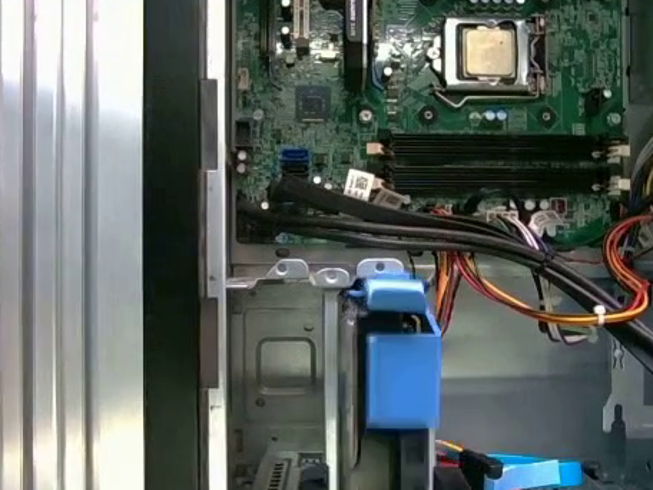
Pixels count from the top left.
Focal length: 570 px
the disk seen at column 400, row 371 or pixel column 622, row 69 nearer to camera the disk seen at column 400, row 371
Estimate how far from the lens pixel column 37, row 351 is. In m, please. roughly 0.366 m
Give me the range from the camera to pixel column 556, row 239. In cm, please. roughly 34.9 cm
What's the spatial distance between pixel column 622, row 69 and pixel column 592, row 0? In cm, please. roughly 4.8 cm
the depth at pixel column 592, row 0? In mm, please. roughly 357 mm
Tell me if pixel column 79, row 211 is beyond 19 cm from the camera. yes
